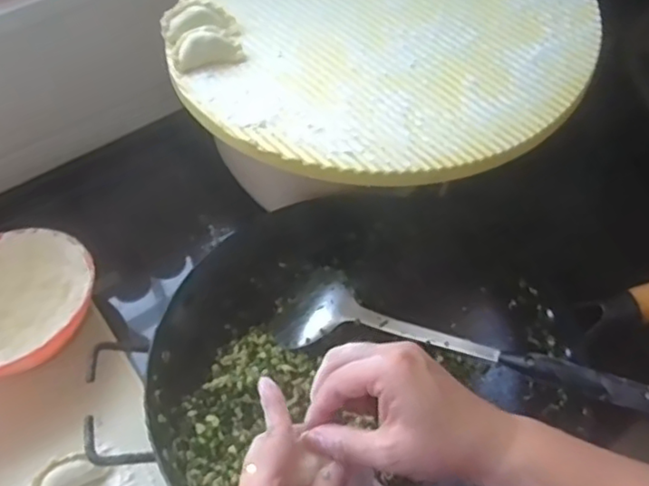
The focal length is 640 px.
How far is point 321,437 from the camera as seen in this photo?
0.38m

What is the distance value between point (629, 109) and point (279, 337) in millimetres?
444

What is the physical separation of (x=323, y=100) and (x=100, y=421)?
35.6 cm

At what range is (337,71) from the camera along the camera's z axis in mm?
567

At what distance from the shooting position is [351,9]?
61.9 cm

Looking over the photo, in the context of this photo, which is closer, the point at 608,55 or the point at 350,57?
the point at 350,57

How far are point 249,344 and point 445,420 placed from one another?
10.95 inches

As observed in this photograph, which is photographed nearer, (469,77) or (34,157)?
(469,77)

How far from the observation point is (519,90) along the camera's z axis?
0.54 m

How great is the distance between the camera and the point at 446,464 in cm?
34.8

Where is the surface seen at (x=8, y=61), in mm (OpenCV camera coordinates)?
(-362, -208, 719)

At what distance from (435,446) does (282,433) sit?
0.284ft

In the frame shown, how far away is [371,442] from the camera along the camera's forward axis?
359 mm

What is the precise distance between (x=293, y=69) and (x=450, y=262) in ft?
0.79

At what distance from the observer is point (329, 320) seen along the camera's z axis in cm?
57.0

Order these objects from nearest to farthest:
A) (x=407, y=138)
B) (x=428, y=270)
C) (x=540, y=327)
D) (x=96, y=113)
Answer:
(x=407, y=138)
(x=540, y=327)
(x=428, y=270)
(x=96, y=113)

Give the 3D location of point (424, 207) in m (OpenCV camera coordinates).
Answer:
(0.099, -0.036, 0.635)

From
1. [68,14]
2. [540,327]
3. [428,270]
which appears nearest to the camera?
[540,327]

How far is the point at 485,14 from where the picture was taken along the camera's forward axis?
0.60 meters

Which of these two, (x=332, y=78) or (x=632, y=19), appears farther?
(x=632, y=19)

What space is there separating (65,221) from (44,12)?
295 millimetres

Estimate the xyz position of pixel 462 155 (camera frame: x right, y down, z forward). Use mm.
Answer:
(109, -70, 503)

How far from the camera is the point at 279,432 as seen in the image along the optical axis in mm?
374
